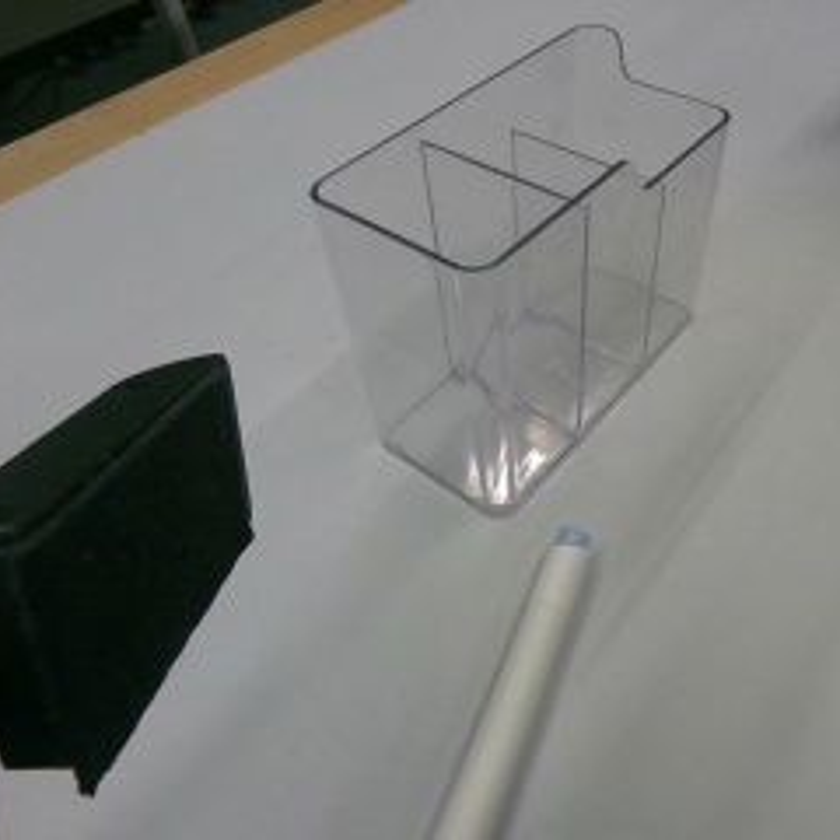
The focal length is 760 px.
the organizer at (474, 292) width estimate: 14 centimetres.
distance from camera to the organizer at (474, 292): 18 centimetres.
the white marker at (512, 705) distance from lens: 20 centimetres.
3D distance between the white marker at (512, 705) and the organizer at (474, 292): 11 centimetres.
